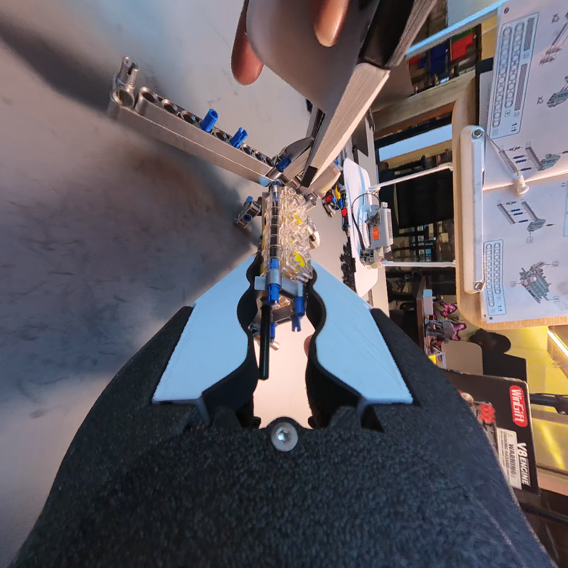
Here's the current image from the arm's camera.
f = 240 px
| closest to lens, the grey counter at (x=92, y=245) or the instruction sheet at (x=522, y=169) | grey counter |
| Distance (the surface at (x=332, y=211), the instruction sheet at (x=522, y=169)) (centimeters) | 22.9 |
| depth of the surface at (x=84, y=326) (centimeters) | 9.9 |
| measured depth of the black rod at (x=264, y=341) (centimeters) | 10.9 |
